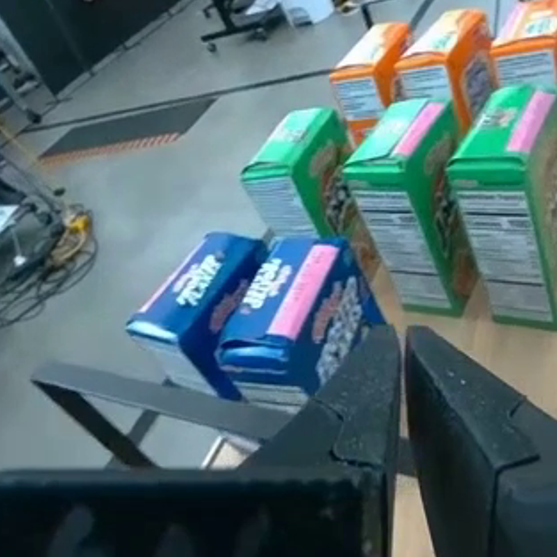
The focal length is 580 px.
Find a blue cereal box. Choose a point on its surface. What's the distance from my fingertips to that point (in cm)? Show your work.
Where the fingertips would meet: pixel (401, 350), depth: about 11.0 cm
Blue cereal box: pixel (301, 321), depth: about 24.2 cm
Forward = object depth - fingertip depth = 24.2 - 11.0 = 13.2 cm
Right of the fingertips: about -3.0 cm
Down from the fingertips: about 1.1 cm
Distance = sqrt(forward^2 + right^2 + down^2) = sqrt(13.2^2 + (-3.0)^2 + 1.1^2) = 13.6 cm
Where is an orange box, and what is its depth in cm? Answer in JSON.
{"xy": [443, 68], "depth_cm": 39.7}
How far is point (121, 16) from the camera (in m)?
5.493
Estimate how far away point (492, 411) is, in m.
0.071
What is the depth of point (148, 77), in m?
4.648
